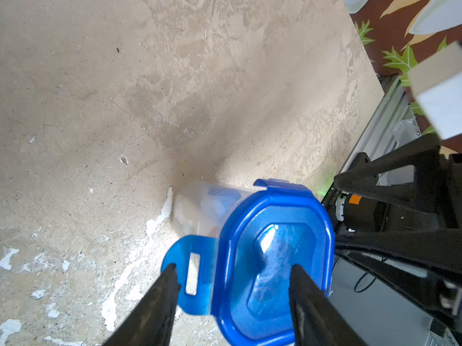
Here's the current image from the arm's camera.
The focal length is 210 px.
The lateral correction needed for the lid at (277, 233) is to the right.
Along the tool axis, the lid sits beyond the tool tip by 2 cm.
